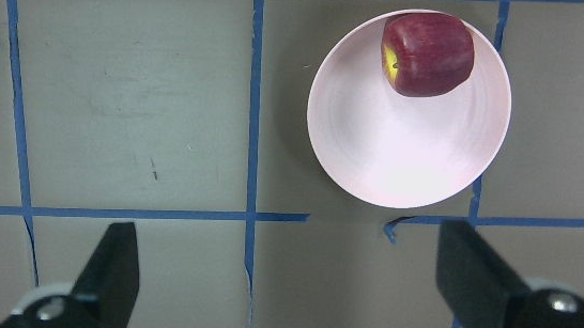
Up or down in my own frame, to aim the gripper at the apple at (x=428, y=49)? up
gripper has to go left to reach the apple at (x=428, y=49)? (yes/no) no
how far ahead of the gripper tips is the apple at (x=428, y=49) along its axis around 273mm
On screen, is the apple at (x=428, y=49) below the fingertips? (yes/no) no
